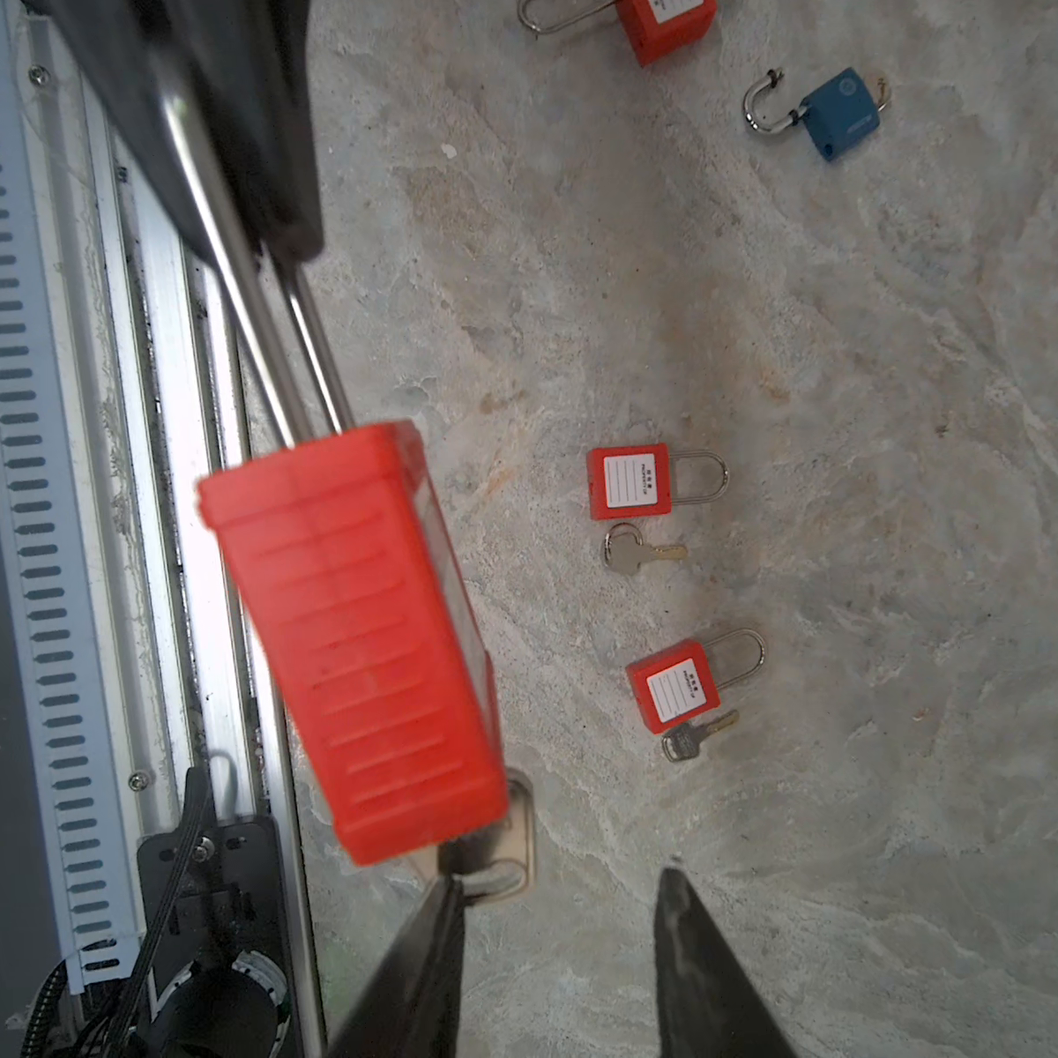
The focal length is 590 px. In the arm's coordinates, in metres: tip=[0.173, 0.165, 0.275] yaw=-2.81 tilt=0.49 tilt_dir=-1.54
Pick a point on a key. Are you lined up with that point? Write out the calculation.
Key: at (683, 736)
Where the gripper would land: (468, 659)
Gap right in the image ≈ 0.136 m
Gap up in the image ≈ -0.049 m
Image right, in the arm's axes = (cos(yaw), sin(yaw)) = (cos(-2.81), sin(-2.81)) = (-0.946, -0.326)
Image up, in the arm's axes = (-sin(yaw), cos(yaw)) = (0.326, -0.946)
Move = gap right × image right + gap up × image up = 0.136 × (-0.946, -0.326) + (-0.049) × (0.326, -0.946) = (-0.145, 0.002) m
Goal = tip + move = (0.173, 0.165) + (-0.145, 0.002) = (0.028, 0.167) m
Distance to move = √((-0.145)² + 0.002²) = 0.145 m
Lined up (within 0.02 m)? 0.145 ≥ 0.02, so no
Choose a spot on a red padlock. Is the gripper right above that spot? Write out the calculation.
Red padlock: at (672, 681)
Where the gripper would land: (468, 659)
Gap right in the image ≈ 0.120 m
Gap up in the image ≈ -0.012 m
Image right, in the arm's axes = (cos(yaw), sin(yaw)) = (cos(-2.81), sin(-2.81)) = (-0.946, -0.326)
Image up, in the arm's axes = (-sin(yaw), cos(yaw)) = (0.326, -0.946)
Move = gap right × image right + gap up × image up = 0.120 × (-0.946, -0.326) + (-0.012) × (0.326, -0.946) = (-0.117, -0.028) m
Goal = tip + move = (0.173, 0.165) + (-0.117, -0.028) = (0.056, 0.137) m
Distance to move = √((-0.117)² + (-0.028)²) = 0.120 m
Lined up (within 0.02 m)? 0.120 ≥ 0.02, so no
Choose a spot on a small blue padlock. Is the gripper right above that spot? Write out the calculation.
Small blue padlock: at (836, 112)
Where the gripper would land: (468, 659)
Gap right in the image ≈ 0.220 m
Gap up in the image ≈ 0.309 m
Image right, in the arm's axes = (cos(yaw), sin(yaw)) = (cos(-2.81), sin(-2.81)) = (-0.946, -0.326)
Image up, in the arm's axes = (-sin(yaw), cos(yaw)) = (0.326, -0.946)
Move = gap right × image right + gap up × image up = 0.220 × (-0.946, -0.326) + 0.309 × (0.326, -0.946) = (-0.107, -0.364) m
Goal = tip + move = (0.173, 0.165) + (-0.107, -0.364) = (0.066, -0.199) m
Distance to move = √((-0.107)² + (-0.364)²) = 0.379 m
Lined up (within 0.02 m)? 0.379 ≥ 0.02, so no
